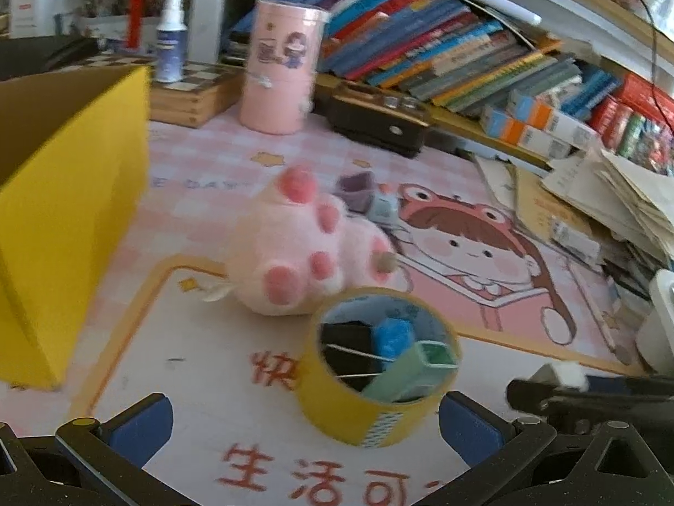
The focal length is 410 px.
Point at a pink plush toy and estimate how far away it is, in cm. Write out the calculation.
Position in the image: (297, 248)
Edges: (260, 313), (346, 209)
Apparent size = sqrt((346 - 260)**2 + (313 - 209)**2) = 135 px
Physical size ~ 7.9 cm
Depth = focal length * physical size / apparent size = 410 * 7.9 / 135 = 24.0 cm
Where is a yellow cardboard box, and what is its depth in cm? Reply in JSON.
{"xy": [3, 193], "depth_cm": 12.6}
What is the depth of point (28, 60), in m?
0.481
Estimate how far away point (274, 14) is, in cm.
37.8
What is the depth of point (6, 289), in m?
0.140
